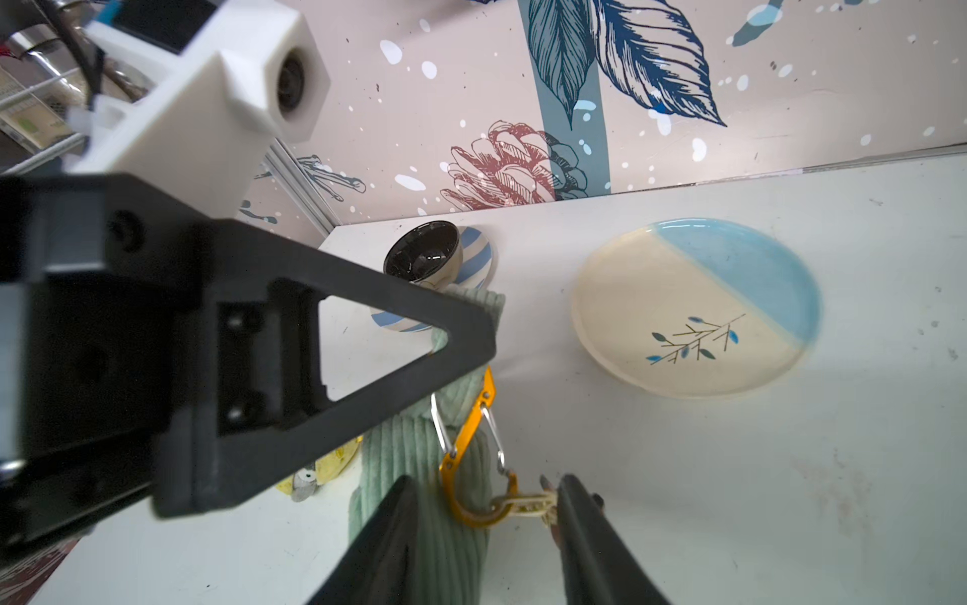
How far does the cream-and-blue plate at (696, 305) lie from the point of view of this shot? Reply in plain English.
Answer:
The camera is 32 cm from the cream-and-blue plate at (696, 305).
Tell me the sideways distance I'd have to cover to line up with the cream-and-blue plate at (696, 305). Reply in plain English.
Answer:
Approximately 20 cm right.
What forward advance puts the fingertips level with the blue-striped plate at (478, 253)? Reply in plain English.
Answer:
Around 42 cm to go.
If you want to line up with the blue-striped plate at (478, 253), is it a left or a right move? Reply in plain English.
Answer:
The answer is left.
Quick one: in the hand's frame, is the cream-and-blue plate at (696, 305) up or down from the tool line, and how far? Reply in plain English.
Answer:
The TCP, moving up or down in the end effector's frame to center on the cream-and-blue plate at (696, 305), needs to go 6 cm down.
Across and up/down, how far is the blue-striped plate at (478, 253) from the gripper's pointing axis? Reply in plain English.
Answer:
To center the blue-striped plate at (478, 253) on the tool axis, the gripper moves 1 cm left and 8 cm down.
